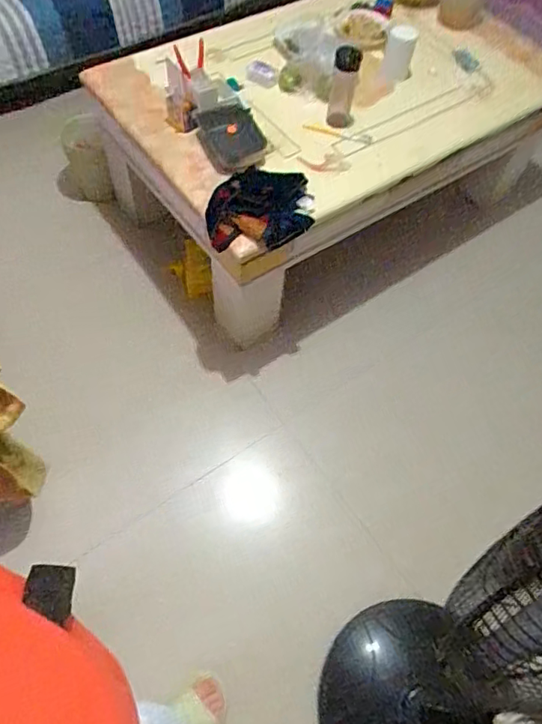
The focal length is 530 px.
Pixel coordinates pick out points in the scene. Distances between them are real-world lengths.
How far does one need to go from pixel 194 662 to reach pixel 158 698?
0.162 m

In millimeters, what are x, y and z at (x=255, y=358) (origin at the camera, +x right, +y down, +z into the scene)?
(-45, -10, 1565)

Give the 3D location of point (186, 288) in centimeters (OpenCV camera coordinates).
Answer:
(-26.3, -23.0, 166.2)

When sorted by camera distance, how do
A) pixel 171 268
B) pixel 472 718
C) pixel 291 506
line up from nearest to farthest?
pixel 472 718, pixel 291 506, pixel 171 268

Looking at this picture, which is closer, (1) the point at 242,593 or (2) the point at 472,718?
(2) the point at 472,718

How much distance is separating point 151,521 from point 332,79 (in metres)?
1.219

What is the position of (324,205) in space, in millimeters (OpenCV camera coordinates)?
(125, -363, 1241)

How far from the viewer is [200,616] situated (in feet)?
4.497

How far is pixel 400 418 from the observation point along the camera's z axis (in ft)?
5.016

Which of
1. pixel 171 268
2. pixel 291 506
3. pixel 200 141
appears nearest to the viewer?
pixel 200 141

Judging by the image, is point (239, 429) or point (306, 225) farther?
point (239, 429)

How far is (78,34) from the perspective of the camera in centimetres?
193.2

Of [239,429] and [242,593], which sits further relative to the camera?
[239,429]

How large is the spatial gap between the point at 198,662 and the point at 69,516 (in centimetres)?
49.1

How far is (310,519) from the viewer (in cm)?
144.1

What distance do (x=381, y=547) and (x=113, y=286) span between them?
1.125 m

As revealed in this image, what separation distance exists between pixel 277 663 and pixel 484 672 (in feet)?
1.556

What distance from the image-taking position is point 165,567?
4.644 ft

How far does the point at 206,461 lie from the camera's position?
1.500 metres

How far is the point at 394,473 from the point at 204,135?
39.52 inches

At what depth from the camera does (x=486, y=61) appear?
1.477 meters

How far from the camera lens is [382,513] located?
4.648ft

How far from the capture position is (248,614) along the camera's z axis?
136.5cm
